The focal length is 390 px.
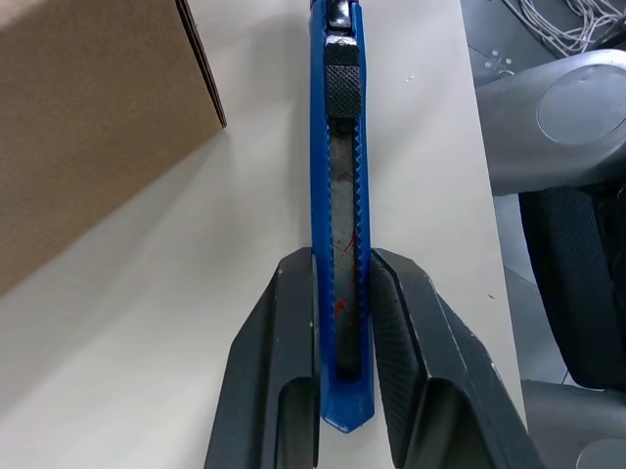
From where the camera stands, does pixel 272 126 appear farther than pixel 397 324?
Yes

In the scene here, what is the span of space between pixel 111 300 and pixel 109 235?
2.0 centimetres

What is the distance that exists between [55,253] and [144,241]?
2.6 centimetres

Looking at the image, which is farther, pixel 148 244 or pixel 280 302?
pixel 148 244

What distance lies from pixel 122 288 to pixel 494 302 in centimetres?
11.7

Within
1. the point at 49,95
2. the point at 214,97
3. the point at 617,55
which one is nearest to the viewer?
the point at 49,95

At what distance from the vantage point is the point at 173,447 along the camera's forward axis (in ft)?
0.357

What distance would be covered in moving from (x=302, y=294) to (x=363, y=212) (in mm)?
35

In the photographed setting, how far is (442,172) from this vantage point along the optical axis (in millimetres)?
130

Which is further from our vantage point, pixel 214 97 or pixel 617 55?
pixel 617 55

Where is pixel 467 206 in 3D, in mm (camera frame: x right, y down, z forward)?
(51, -10, 127)

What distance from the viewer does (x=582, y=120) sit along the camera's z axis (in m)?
0.276

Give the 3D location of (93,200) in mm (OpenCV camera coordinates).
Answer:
(-62, -10, 107)

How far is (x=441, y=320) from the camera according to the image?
2.66 inches

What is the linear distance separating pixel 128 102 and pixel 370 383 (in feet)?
0.282

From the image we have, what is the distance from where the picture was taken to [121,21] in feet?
0.213

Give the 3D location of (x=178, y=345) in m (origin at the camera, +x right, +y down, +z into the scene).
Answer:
(-0.040, 0.033, 0.114)

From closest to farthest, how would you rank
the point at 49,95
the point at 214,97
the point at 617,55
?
the point at 49,95, the point at 214,97, the point at 617,55

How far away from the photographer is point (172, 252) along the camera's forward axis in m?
0.120

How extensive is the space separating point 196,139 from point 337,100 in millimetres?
47

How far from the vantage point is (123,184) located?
4.38 inches

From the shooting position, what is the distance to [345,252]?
98 millimetres

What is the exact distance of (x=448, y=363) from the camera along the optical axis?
0.061 m
